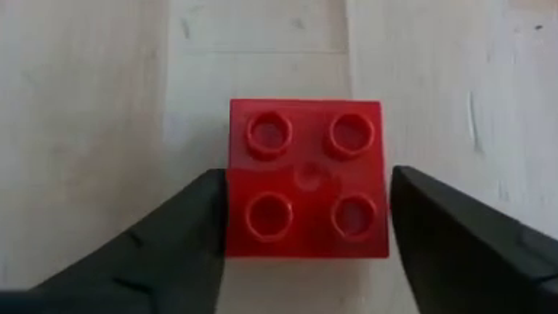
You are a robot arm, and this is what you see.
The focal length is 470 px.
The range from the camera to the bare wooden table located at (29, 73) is 4 in.
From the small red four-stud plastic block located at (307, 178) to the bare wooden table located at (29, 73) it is 3 in.
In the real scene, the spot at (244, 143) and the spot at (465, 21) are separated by 3 in, point to point.
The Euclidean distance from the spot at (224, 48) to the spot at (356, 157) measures 2 in.
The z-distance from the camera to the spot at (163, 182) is 4 in.
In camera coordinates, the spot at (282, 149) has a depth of 4 in.
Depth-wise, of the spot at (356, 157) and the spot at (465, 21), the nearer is the spot at (356, 157).
